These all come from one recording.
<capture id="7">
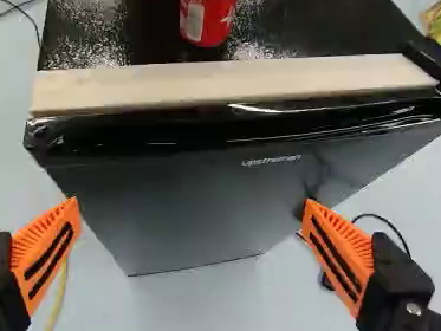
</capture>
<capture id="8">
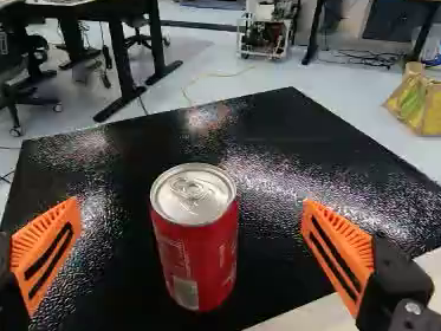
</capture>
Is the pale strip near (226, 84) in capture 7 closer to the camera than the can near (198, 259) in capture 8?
No

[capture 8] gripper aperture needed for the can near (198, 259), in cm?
5.3

